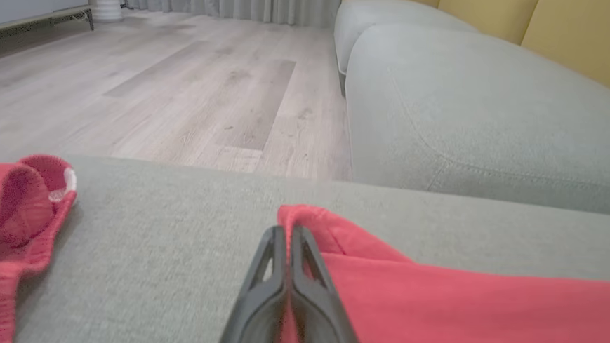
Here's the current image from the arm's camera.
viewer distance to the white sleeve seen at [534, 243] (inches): can't see any white sleeve
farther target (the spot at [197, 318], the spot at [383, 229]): spot at [383, 229]
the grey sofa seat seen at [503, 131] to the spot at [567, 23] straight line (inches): 36
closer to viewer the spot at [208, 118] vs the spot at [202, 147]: spot at [202, 147]
